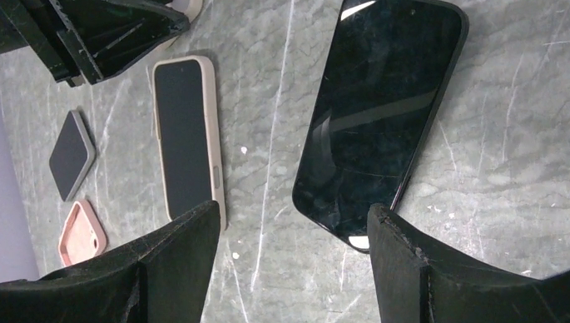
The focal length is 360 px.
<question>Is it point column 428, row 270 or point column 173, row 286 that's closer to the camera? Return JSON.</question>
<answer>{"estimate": "point column 428, row 270"}</answer>
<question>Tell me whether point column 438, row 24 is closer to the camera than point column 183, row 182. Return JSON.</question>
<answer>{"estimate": true}</answer>
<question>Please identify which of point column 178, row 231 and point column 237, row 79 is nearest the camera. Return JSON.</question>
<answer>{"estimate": "point column 178, row 231"}</answer>
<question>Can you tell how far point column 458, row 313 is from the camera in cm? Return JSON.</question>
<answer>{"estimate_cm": 5.9}</answer>
